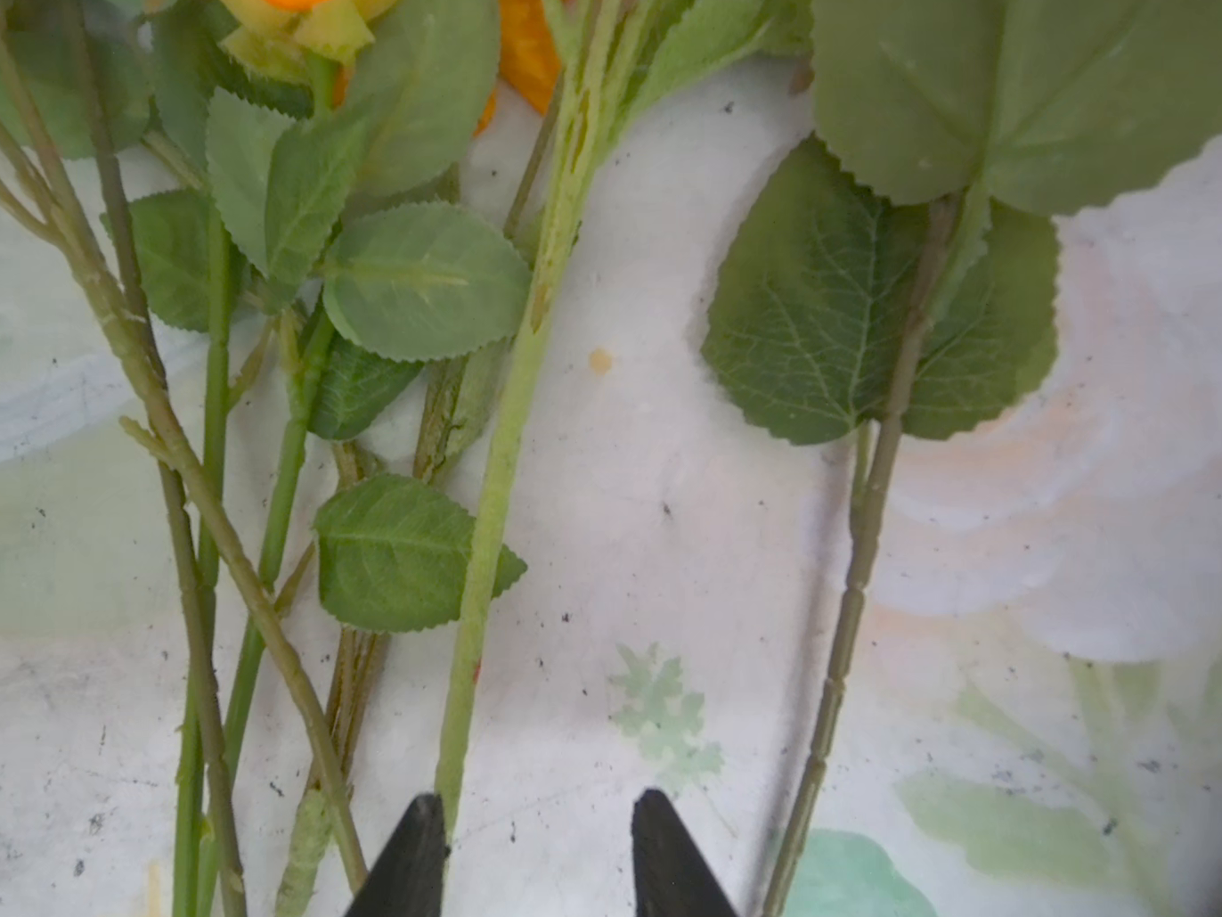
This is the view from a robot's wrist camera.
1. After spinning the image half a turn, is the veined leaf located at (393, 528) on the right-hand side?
yes
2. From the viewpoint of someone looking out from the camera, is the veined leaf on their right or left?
left
